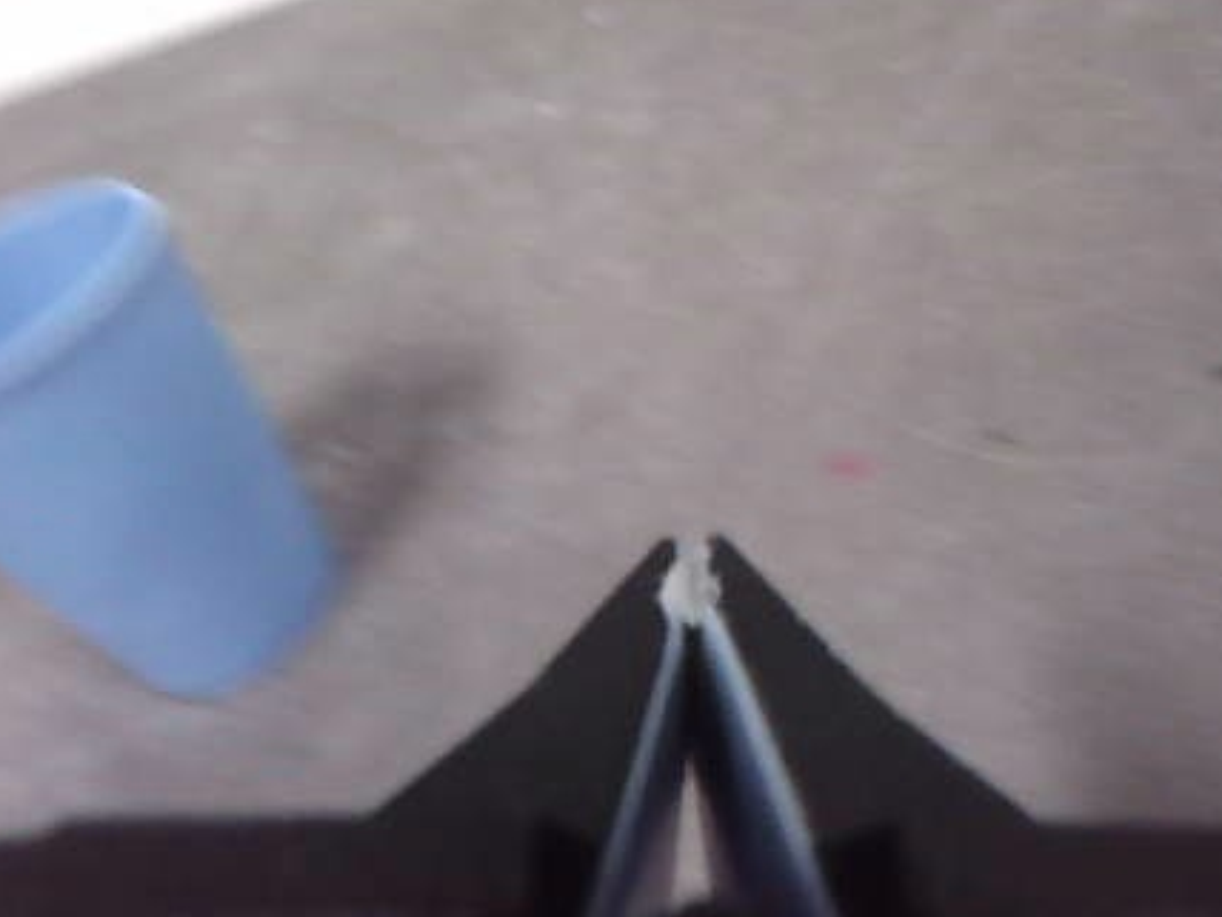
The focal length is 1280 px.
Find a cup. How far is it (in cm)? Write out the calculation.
Location: (75, 427)
Endpoints: (0, 567), (207, 313)
Apparent span = sqrt((207 - 0)^2 + (567 - 313)^2) = 328 px
Real span ≈ 7.0 cm
Depth = focal length * real span / apparent span = 1280 * 7.0 / 328 = 27.3 cm
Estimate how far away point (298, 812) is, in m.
0.281
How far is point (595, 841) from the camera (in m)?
0.075
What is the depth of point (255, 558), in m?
0.307
